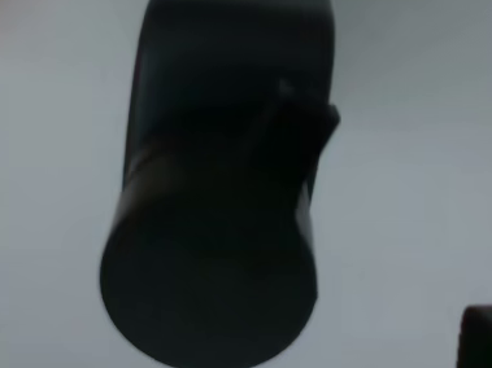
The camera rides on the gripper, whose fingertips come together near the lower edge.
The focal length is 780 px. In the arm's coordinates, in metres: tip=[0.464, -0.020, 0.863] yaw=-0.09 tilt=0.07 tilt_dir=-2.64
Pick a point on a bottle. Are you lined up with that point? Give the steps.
Bottle: pixel (221, 147)
Spot straight below the gripper: (202, 350)
Offset right in the picture ≈ 0.002 m
Offset up in the picture ≈ 0.028 m
Picture right, in the arm's axes = (cos(yaw), sin(yaw)) = (cos(-0.09), sin(-0.09)) = (0.996, -0.090)
Picture up, in the arm's axes = (-sin(yaw), cos(yaw)) = (0.090, 0.996)
Move = offset right × picture right + offset up × picture up = 0.002 × (0.996, -0.090) + 0.028 × (0.090, 0.996) = (0.005, 0.028) m
Goal = tip + move = (0.464, -0.020) + (0.005, 0.028) = (0.469, 0.008) m
Distance to move = √(0.005² + 0.028²) = 0.028 m
Lined up (within 0.02 m)? 0.028 ≥ 0.02, so no
